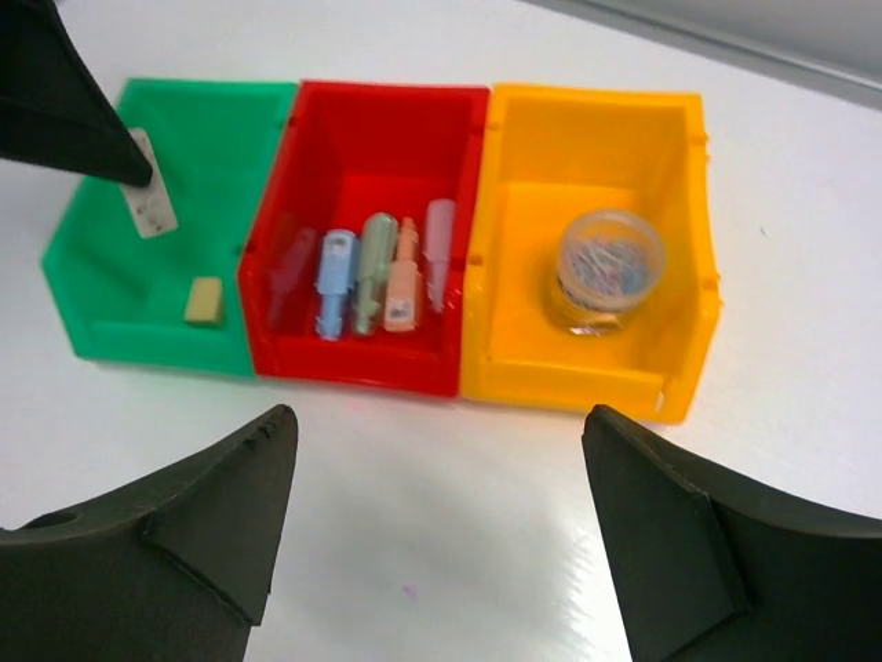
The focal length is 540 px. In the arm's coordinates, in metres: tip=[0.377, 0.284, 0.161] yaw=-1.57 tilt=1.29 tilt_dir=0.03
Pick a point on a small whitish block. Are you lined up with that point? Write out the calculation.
Small whitish block: at (149, 203)
Spot straight below the gripper: (479, 508)
Gap right in the image ≈ -0.164 m
Gap up in the image ≈ 0.147 m
Image right, in the arm's axes = (cos(yaw), sin(yaw)) = (cos(-1.57), sin(-1.57)) = (0.001, -1.000)
Image up, in the arm's axes = (-sin(yaw), cos(yaw)) = (1.000, 0.001)
Move = gap right × image right + gap up × image up = -0.164 × (0.001, -1.000) + 0.147 × (1.000, 0.001) = (0.147, 0.164) m
Goal = tip + move = (0.377, 0.284) + (0.147, 0.164) = (0.524, 0.448) m
Length of the move = √(0.147² + 0.164²) = 0.220 m
Lined up (within 0.02 m)? 0.220 ≥ 0.02, so no
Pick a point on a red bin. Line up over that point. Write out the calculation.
Red bin: at (352, 364)
Spot straight below the gripper: (479, 508)
Gap right in the image ≈ -0.064 m
Gap up in the image ≈ 0.072 m
Image right, in the arm's axes = (cos(yaw), sin(yaw)) = (cos(-1.57), sin(-1.57)) = (0.001, -1.000)
Image up, in the arm's axes = (-sin(yaw), cos(yaw)) = (1.000, 0.001)
Move = gap right × image right + gap up × image up = -0.064 × (0.001, -1.000) + 0.072 × (1.000, 0.001) = (0.072, 0.064) m
Goal = tip + move = (0.377, 0.284) + (0.072, 0.064) = (0.449, 0.348) m
Length of the move = √(0.072² + 0.064²) = 0.096 m
Lined up already (within 0.02 m)? 0.096 ≥ 0.02, so no
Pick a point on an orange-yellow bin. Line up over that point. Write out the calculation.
Orange-yellow bin: at (565, 379)
Spot straight below the gripper: (479, 508)
Gap right in the image ≈ 0.050 m
Gap up in the image ≈ 0.058 m
Image right, in the arm's axes = (cos(yaw), sin(yaw)) = (cos(-1.57), sin(-1.57)) = (0.001, -1.000)
Image up, in the arm's axes = (-sin(yaw), cos(yaw)) = (1.000, 0.001)
Move = gap right × image right + gap up × image up = 0.050 × (0.001, -1.000) + 0.058 × (1.000, 0.001) = (0.058, -0.050) m
Goal = tip + move = (0.377, 0.284) + (0.058, -0.050) = (0.435, 0.234) m
Length of the move = √(0.058² + (-0.050)²) = 0.077 m
Lined up already (within 0.02 m)? 0.077 ≥ 0.02, so no
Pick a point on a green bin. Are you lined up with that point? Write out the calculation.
Green bin: at (153, 346)
Spot straight below the gripper: (479, 508)
Gap right in the image ≈ -0.184 m
Gap up in the image ≈ 0.089 m
Image right, in the arm's axes = (cos(yaw), sin(yaw)) = (cos(-1.57), sin(-1.57)) = (0.001, -1.000)
Image up, in the arm's axes = (-sin(yaw), cos(yaw)) = (1.000, 0.001)
Move = gap right × image right + gap up × image up = -0.184 × (0.001, -1.000) + 0.089 × (1.000, 0.001) = (0.089, 0.184) m
Goal = tip + move = (0.377, 0.284) + (0.089, 0.184) = (0.466, 0.468) m
Length of the move = √(0.089² + 0.184²) = 0.204 m
Lined up (within 0.02 m)? 0.204 ≥ 0.02, so no
